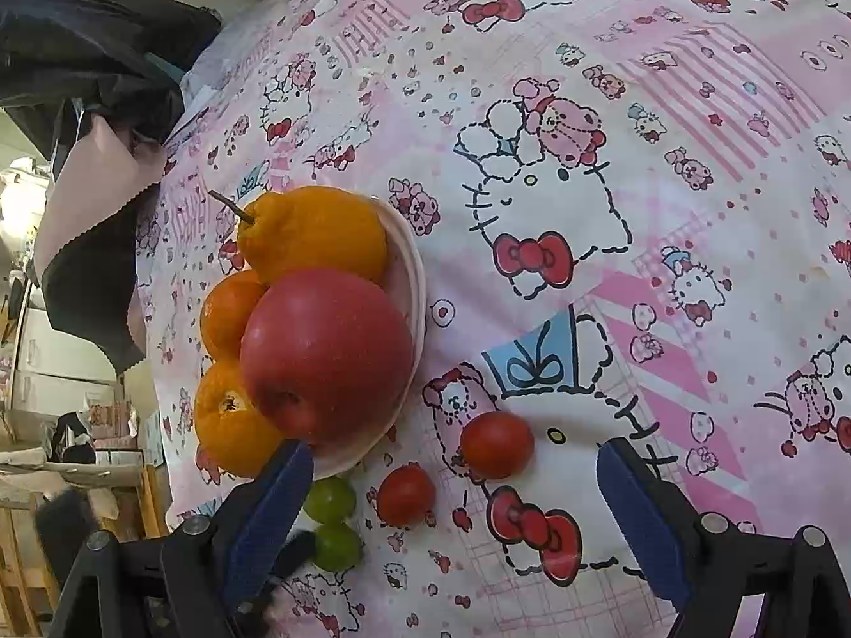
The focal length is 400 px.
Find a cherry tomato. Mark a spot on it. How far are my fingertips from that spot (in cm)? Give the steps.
Where the fingertips would meet: at (457, 445), depth: about 12.9 cm
Cherry tomato: at (496, 443), depth: about 17.3 cm
Ahead = object depth - fingertip depth = 17.3 - 12.9 = 4.4 cm
Right of the fingertips: about 1.8 cm
Down from the fingertips: about 1.2 cm
Distance = sqrt(ahead^2 + right^2 + down^2) = sqrt(4.4^2 + 1.8^2 + 1.2^2) = 4.9 cm
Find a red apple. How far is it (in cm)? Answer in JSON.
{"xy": [326, 357], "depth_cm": 15.2}
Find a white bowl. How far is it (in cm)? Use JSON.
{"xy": [404, 282], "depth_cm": 22.7}
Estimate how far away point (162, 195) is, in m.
0.463
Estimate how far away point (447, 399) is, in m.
0.211
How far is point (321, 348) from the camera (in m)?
0.151
